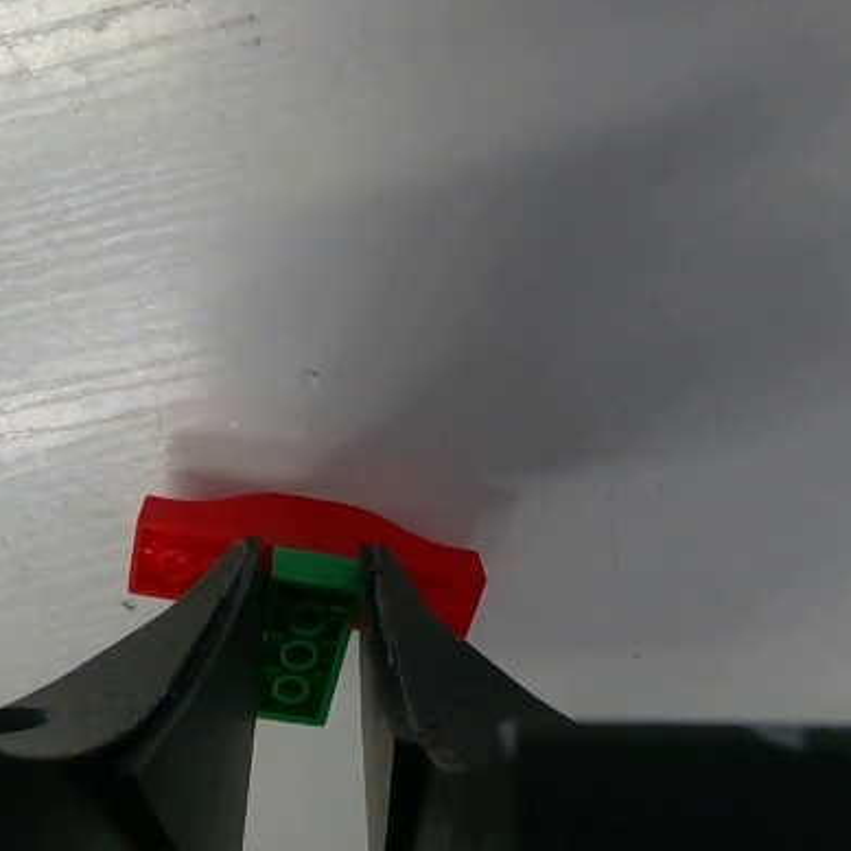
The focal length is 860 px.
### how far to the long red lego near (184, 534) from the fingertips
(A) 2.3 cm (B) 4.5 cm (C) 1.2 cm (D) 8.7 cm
A

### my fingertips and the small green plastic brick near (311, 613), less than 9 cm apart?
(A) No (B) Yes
B

